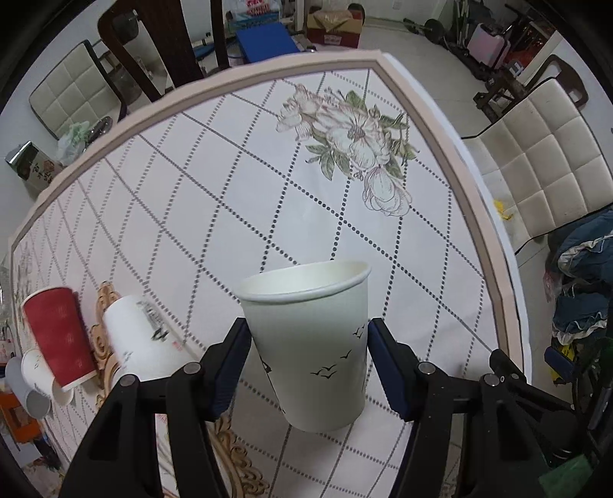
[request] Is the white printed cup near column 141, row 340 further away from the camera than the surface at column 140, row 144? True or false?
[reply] False
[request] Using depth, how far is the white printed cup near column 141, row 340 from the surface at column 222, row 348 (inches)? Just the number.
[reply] 4.3
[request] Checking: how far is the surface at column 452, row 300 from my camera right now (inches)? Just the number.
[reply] 8.0
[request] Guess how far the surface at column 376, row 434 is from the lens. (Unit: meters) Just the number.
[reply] 0.180
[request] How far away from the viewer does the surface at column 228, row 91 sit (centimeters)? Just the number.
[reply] 23.4
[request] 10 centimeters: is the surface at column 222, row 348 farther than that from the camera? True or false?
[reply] False
